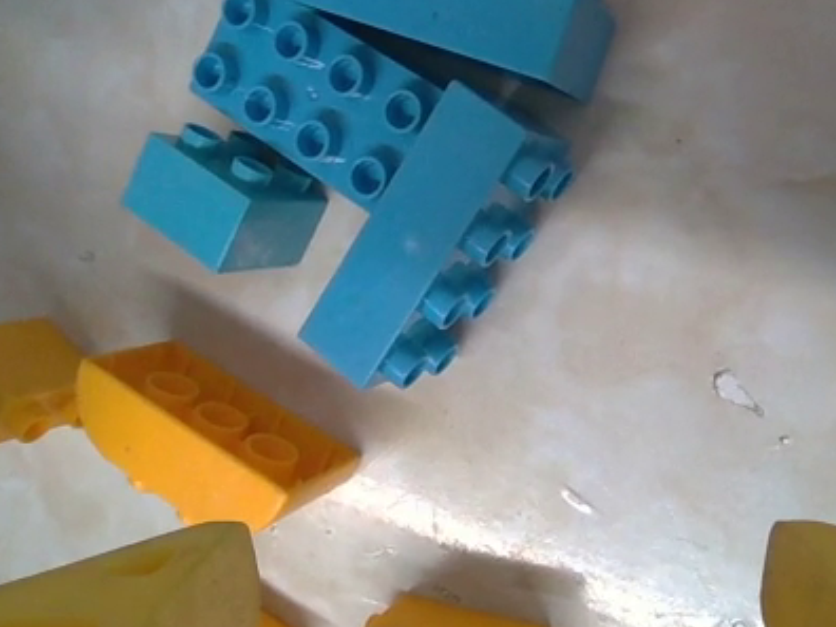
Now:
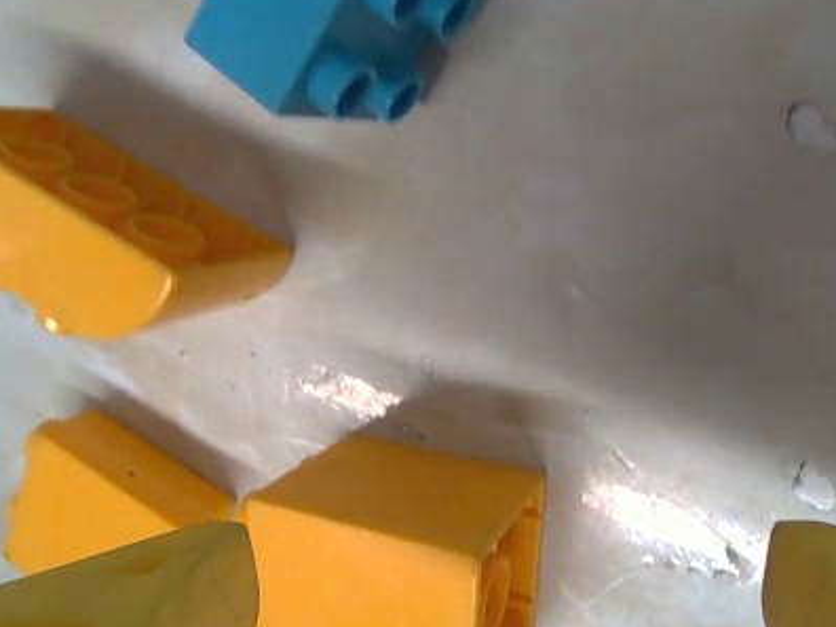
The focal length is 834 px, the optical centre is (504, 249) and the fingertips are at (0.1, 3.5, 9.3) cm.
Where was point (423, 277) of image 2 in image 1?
[457, 479]
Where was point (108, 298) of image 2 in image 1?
[231, 504]
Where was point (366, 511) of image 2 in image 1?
out of view
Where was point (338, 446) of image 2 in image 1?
[394, 604]
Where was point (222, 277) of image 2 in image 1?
[313, 485]
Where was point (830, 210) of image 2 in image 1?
[746, 445]
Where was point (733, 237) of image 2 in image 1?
[681, 461]
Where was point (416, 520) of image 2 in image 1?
out of view
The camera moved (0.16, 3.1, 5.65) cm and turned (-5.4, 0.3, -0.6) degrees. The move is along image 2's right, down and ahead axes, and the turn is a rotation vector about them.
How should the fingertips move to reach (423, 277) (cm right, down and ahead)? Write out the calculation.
In image 1: (457, 479)
Lens distortion: small
Corrected for the turn = (457, 479) rotated by (5.4, -0.3, 0.6) degrees = (452, 396)
Disparity in y = 396 - 277 = 119 px
Pixels from centre = 396 - 249 = 147 px
Depth = (focal length * move down - pixels from centre * move ahead) / disparity = (834 * 3.1 - 147 * 5.65) / 119 = (2585.4 - 830.55) / 119 = 1754.85 / 119 = 14.7 cm
Right of the camera = (x - centre x) * depth / focal length = (423 - 504) * 14.7 / 834 = -1.4 cm
Down from the camera = (y - centre y) * depth / focal length = (277 - 249) * 14.7 / 834 = 0.5 cm
From the fingertips = (right, down, depth) - fingertips = (-1.4, 0.5, 14.7) - (0.1, 3.5, 9.3) = (-1.5, -3.0, 5.4) cm
Between the fingers? no
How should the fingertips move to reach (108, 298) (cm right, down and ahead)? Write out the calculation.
In image 1: (231, 504)
Lens distortion: small
Corrected for the turn = (231, 504) rotated by (5.4, -0.3, 0.6) degrees = (230, 418)
Disparity in x = 230 - 108 = 122 px
Pixels from centre = 230 - 504 = -274 px
Depth = (focal length * move right - pixels from centre * move ahead) / disparity = (834 * 0.16 - (-274) * 5.65) / 122 = (133.44 - (-1548.1)) / 122 = 1681.54 / 122 = 13.8 cm
Right of the camera = (x - centre x) * depth / focal length = (108 - 504) * 13.8 / 834 = -6.6 cm
Down from the camera = (y - centre y) * depth / focal length = (298 - 249) * 13.8 / 834 = 0.8 cm
From the fingertips = (right, down, depth) - fingertips = (-6.6, 0.8, 13.8) - (0.1, 3.5, 9.3) = (-6.7, -2.7, 4.5) cm
Between the fingers? no
